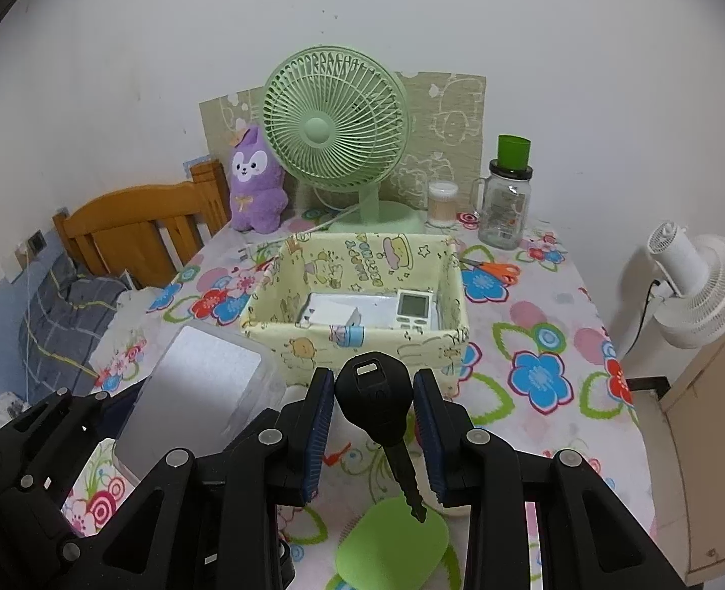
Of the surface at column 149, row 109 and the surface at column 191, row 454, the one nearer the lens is the surface at column 191, row 454.
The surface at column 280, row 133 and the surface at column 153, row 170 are 54 cm apart.
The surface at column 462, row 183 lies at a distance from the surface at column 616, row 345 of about 76 cm.
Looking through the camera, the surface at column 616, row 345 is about 75 cm away.
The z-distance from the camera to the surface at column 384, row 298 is 39 cm.
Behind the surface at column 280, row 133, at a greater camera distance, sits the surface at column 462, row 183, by 20 cm.
